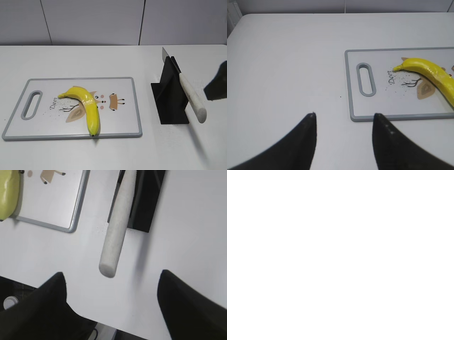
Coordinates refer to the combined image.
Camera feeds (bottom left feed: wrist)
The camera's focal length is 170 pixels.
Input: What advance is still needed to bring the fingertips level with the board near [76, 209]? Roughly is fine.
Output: 23 centimetres
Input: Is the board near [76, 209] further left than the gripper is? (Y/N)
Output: Y
